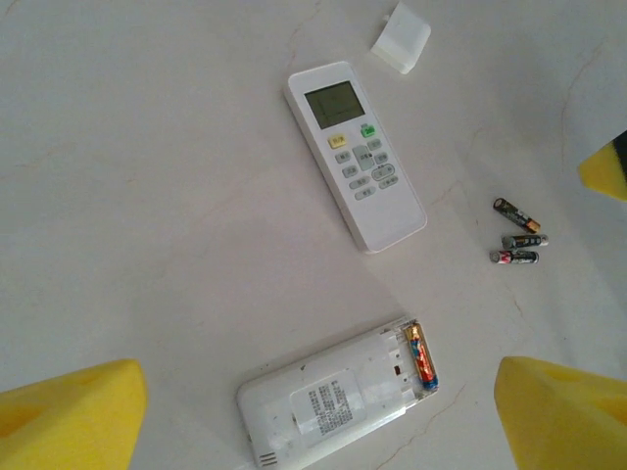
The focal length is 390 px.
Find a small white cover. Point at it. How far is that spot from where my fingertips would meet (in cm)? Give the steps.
Where the fingertips would meet: at (320, 377), depth ≈ 9.4 cm
Small white cover: at (402, 37), depth ≈ 30.0 cm
Forward = object depth - fingertip depth = 30.0 - 9.4 = 20.6 cm
Right of the fingertips ≈ 6.7 cm
Down from the fingertips ≈ -18.9 cm
Distance = sqrt(forward^2 + right^2 + down^2) = sqrt(20.6^2 + 6.7^2 + (-18.9)^2) = 28.7 cm
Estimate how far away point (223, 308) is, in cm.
22.5
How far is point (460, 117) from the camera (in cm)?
31.9
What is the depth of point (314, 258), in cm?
25.0
